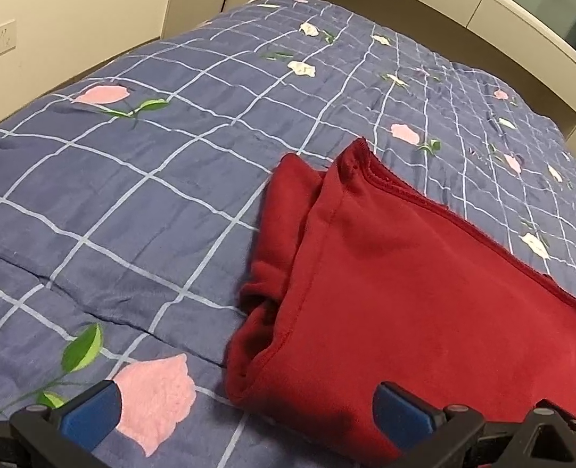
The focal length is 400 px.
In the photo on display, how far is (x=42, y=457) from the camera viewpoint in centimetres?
6.0

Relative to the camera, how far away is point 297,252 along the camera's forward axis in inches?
9.03

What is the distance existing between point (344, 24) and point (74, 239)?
85.2 centimetres

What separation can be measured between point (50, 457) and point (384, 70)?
2.439 feet

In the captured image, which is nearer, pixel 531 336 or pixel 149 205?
pixel 149 205

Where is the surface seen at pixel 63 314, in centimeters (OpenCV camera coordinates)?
(-11.4, 3.8, 17.5)

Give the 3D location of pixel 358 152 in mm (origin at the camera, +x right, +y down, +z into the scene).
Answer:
(57, -67, 315)

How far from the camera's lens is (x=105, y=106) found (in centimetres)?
30.2

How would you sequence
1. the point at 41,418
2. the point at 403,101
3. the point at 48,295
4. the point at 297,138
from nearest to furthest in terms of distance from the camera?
1. the point at 41,418
2. the point at 48,295
3. the point at 297,138
4. the point at 403,101

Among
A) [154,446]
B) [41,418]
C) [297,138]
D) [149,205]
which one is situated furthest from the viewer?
[297,138]

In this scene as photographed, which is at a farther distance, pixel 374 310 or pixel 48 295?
pixel 374 310

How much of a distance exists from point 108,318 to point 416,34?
5.797ft

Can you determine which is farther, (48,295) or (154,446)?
(48,295)

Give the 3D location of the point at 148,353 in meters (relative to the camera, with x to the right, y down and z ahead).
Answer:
(-0.068, 0.057, 0.178)

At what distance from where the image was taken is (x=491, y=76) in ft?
3.298

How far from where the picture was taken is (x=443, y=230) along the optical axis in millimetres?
328

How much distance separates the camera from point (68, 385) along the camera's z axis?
0.152m

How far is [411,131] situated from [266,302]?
15.05 inches

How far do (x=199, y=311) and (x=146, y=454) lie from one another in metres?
0.084

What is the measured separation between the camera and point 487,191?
484 mm

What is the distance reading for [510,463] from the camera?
0.201 feet

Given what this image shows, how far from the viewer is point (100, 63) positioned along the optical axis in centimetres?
133.3

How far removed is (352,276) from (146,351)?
0.417 ft
